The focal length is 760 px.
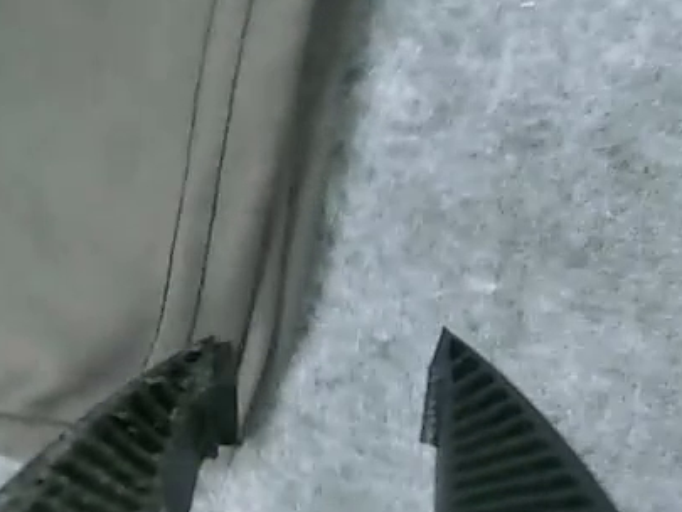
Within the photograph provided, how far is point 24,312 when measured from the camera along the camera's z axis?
0.576ft

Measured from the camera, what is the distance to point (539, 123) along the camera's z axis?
17.5 centimetres

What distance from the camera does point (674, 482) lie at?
0.196m

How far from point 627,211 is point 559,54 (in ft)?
0.128

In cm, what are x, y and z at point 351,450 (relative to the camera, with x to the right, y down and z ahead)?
(0.2, 4.8, 18.9)

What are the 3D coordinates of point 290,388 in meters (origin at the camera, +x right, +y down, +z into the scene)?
(-0.012, 0.032, 0.185)

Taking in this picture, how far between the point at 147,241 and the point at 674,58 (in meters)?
0.124

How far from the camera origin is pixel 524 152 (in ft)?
0.576

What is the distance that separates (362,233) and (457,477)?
0.086 m

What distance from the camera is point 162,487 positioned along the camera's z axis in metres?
0.096

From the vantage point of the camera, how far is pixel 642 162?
177mm

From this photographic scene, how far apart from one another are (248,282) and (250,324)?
0.010m

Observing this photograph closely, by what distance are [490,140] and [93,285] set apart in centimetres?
9.7

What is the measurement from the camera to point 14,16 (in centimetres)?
16.0

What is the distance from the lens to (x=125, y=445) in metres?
0.102

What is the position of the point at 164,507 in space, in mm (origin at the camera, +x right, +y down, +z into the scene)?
(-22, 32, 95)

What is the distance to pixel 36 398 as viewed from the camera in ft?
0.593

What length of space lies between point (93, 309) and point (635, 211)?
0.127m
